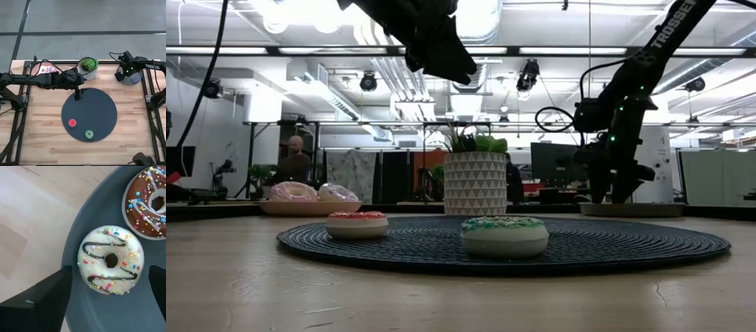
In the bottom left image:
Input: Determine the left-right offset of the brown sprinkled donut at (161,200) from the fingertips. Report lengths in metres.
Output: 0.032 to the right
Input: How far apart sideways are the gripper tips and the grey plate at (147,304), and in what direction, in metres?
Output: 0.027 to the right
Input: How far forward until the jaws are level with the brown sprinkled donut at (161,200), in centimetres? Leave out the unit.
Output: 1.2
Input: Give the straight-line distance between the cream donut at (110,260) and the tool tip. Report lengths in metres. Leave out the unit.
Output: 0.010
